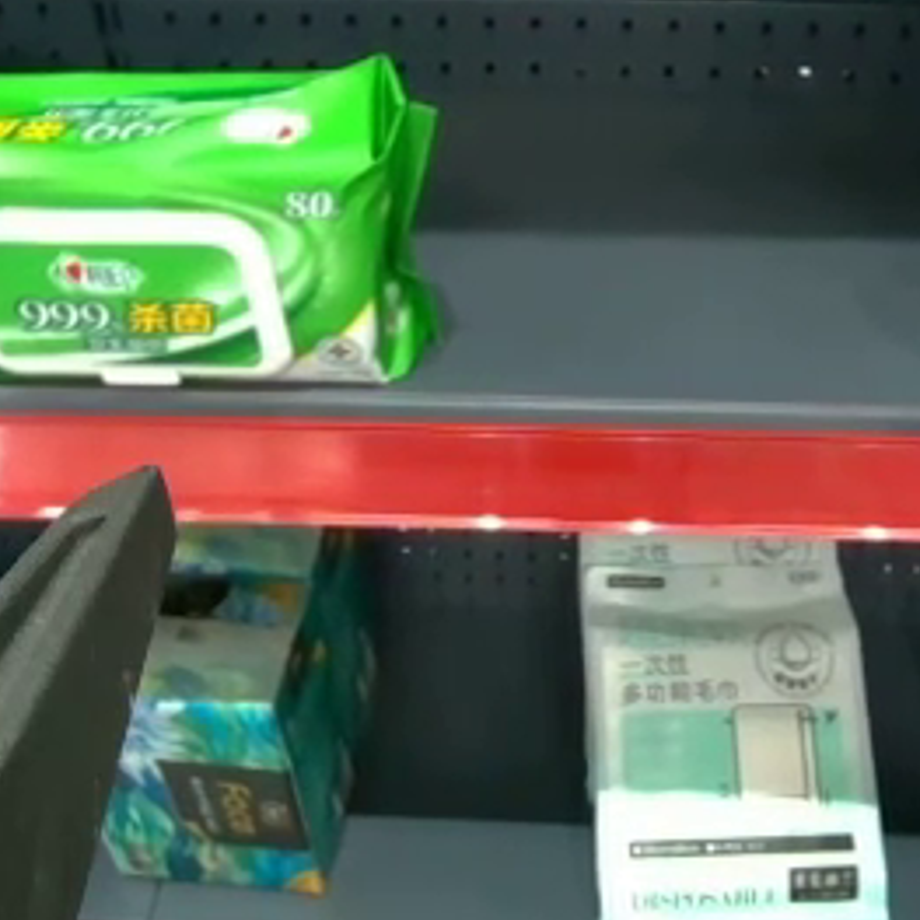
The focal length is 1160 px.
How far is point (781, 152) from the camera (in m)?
0.594
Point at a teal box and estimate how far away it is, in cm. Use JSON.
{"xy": [229, 806], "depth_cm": 63.5}
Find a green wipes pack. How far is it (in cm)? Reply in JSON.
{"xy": [127, 229], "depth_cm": 36.6}
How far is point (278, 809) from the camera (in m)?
0.636
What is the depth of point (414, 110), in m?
0.376
